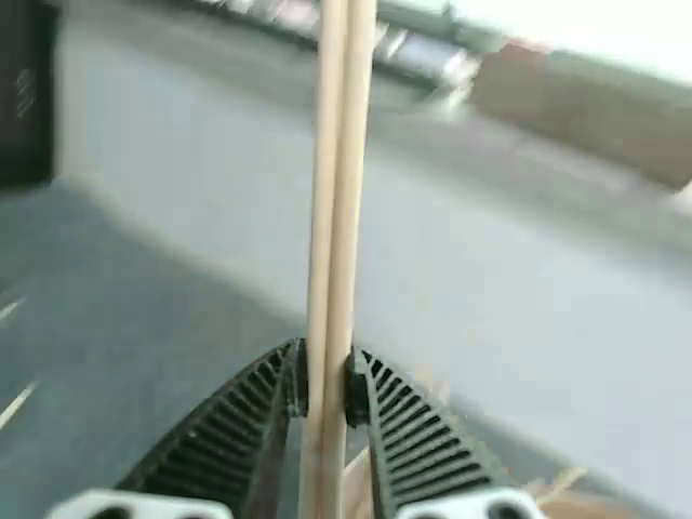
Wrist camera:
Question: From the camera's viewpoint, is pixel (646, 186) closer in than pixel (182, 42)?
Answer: Yes.

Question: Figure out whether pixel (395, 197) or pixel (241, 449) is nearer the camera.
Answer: pixel (241, 449)

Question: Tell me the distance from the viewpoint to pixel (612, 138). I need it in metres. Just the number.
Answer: 0.349

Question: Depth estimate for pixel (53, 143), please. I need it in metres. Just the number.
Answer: 0.682

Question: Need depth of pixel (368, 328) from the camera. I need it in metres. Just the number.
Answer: 0.551

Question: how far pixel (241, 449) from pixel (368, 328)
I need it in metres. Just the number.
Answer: 0.466

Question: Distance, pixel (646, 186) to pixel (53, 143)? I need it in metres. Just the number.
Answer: 0.721

